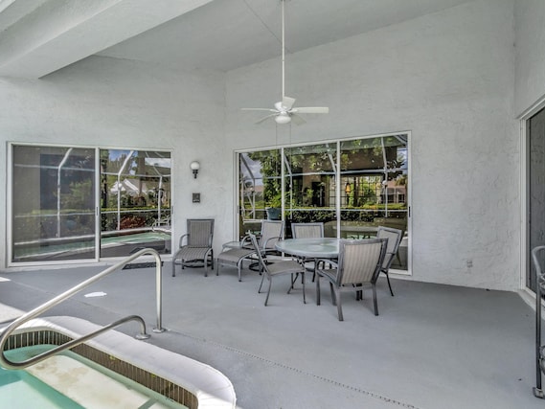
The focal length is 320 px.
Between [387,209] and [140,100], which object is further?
[140,100]

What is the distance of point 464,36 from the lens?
4.79 meters

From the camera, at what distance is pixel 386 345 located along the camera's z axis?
2892 millimetres

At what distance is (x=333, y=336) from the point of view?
307 centimetres

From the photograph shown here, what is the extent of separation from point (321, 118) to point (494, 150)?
280 centimetres

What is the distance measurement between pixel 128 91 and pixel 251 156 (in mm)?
2821

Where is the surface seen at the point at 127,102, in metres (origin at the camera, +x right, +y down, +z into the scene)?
(-2.95, -2.07, 6.44)

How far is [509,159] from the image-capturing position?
4563 millimetres

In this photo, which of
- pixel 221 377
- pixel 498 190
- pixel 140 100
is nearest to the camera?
pixel 221 377

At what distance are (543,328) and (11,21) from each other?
26.9 ft

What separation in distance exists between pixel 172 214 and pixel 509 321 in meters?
5.80

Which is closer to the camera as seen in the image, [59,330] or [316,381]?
[316,381]

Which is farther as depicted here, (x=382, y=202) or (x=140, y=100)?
(x=140, y=100)

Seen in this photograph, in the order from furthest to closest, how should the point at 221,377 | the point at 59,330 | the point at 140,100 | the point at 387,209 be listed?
the point at 140,100, the point at 387,209, the point at 59,330, the point at 221,377

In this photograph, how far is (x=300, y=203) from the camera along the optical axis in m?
6.38

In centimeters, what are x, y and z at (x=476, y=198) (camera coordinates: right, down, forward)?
(302, -9, 476)

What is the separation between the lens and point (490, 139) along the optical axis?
4.66 m

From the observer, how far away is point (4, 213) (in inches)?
221

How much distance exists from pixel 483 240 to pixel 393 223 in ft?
4.23

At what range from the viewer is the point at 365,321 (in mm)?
3458

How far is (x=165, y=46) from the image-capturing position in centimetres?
600

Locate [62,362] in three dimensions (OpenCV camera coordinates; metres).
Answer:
(-1.91, 1.44, 2.87)

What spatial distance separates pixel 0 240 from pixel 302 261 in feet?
17.5
